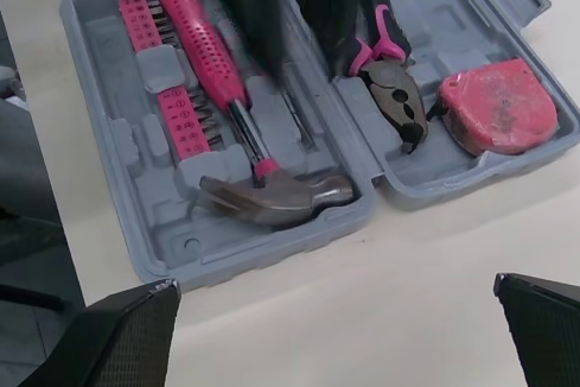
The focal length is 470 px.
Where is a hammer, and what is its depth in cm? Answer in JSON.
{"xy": [268, 194], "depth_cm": 22.0}
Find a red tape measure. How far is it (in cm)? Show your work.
Position in the image: (498, 103)
Endpoints: (446, 126), (549, 95)
Size in pixels = sqrt((549 - 446)**2 + (126 - 95)**2) = 108 px
Actual size ~ 5.9 cm
Distance = focal length * actual size / size in pixels = 470 * 5.9 / 108 = 25.7 cm
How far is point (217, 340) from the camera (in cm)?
22.1
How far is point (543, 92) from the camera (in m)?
0.26
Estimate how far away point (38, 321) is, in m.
0.88
